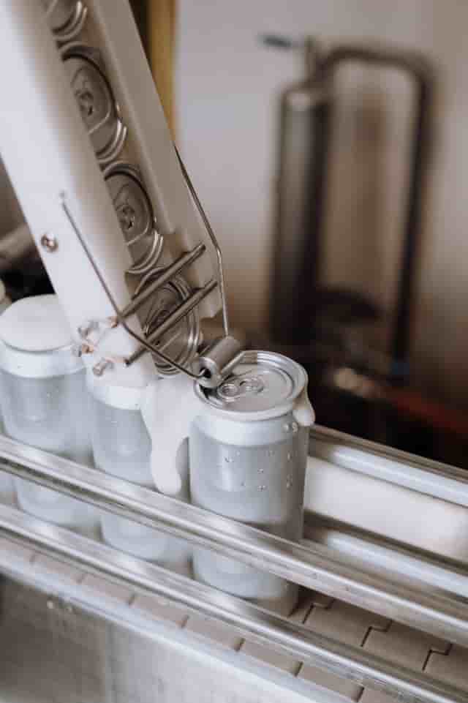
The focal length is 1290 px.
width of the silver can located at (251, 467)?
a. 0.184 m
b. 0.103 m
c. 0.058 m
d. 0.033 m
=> c
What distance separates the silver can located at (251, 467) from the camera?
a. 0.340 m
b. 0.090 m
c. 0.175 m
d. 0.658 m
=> d
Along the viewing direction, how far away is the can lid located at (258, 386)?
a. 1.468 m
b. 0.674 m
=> b
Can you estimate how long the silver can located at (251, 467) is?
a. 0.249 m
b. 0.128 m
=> b
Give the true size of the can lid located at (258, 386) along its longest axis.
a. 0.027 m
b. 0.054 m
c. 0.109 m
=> b
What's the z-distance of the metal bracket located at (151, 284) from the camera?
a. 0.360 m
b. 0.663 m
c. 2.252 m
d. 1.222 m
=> b
